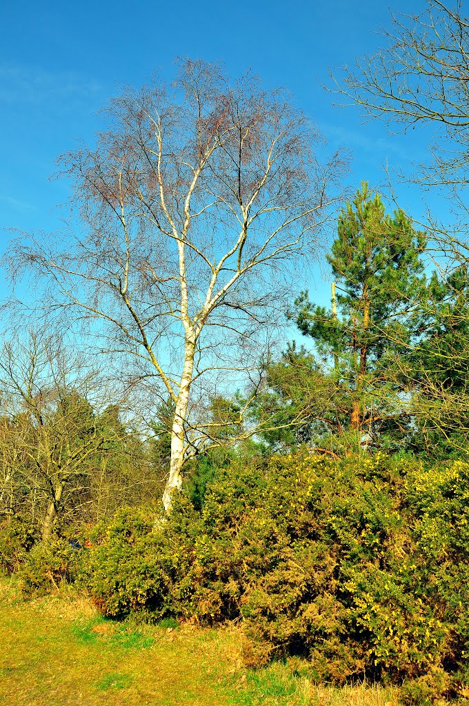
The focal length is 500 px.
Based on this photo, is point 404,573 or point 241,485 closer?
point 404,573

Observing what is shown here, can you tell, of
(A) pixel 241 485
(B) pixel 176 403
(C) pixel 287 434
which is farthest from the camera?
(C) pixel 287 434

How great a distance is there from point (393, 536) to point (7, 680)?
4.37 metres

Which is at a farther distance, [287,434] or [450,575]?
[287,434]

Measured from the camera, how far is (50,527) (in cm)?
1010

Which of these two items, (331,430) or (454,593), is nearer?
(454,593)

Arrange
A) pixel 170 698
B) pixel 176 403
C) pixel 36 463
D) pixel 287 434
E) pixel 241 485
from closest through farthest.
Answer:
pixel 170 698
pixel 241 485
pixel 176 403
pixel 36 463
pixel 287 434

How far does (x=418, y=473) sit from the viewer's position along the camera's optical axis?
5254 mm

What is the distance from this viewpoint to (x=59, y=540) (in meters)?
9.29

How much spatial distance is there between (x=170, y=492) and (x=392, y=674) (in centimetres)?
444

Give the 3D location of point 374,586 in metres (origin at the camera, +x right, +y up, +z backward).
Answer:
(1.25, -2.10, -4.53)

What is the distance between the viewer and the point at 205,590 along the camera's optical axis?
22.2 ft

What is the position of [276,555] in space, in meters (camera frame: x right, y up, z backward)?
(0.46, -2.25, -5.62)

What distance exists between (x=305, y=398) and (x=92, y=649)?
498 cm

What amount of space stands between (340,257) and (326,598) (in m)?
10.8

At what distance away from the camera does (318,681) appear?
4.91 m

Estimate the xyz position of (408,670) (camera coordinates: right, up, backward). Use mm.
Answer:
(1519, -2771, -4402)

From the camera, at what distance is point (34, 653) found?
6.25m

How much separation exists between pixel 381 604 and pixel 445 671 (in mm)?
714

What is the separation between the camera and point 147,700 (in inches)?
194

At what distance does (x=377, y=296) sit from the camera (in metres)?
12.9

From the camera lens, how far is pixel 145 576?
714cm

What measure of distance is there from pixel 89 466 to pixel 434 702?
9.74 m
